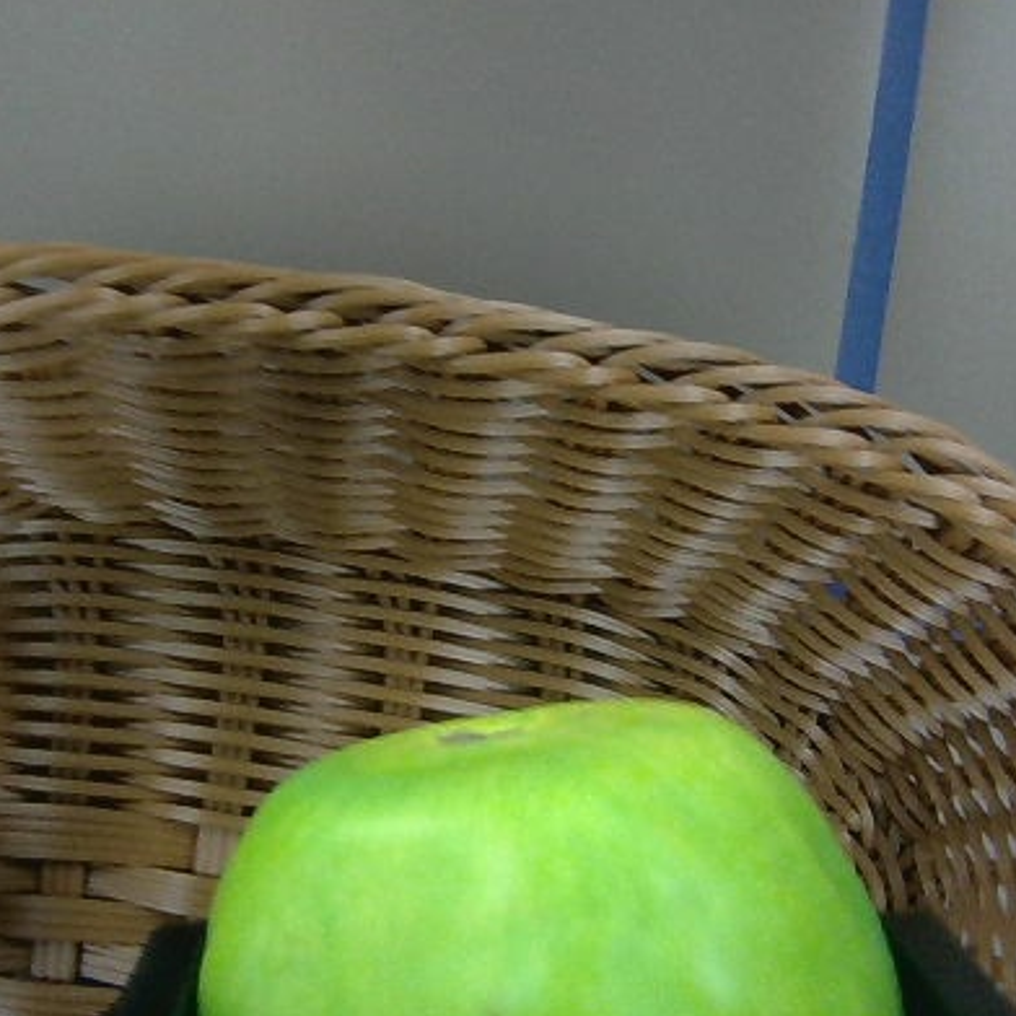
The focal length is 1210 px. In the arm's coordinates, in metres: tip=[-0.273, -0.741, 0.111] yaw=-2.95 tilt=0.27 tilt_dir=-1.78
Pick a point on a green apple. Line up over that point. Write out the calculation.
Green apple: pixel (553, 926)
Where the gripper would land: (539, 960)
Offset right in the picture ≈ -0.005 m
Offset up in the picture ≈ 0.012 m
Picture right, in the arm's axes = (cos(yaw), sin(yaw)) = (cos(-2.95), sin(-2.95)) = (-0.982, -0.190)
Picture up, in the arm's axes = (-sin(yaw), cos(yaw)) = (0.190, -0.982)
Move = offset right * picture right + offset up * picture up = -0.005 * (-0.982, -0.190) + 0.012 * (0.190, -0.982) = (0.007, -0.011) m
New position = tip + move = (-0.273, -0.741) + (0.007, -0.011) = (-0.266, -0.752) m
Length of the move = sqrt(0.007^2 + (-0.011)^2) = 0.013 m
Already lined up (within 0.02 m)? 0.013 < 0.02, so yes
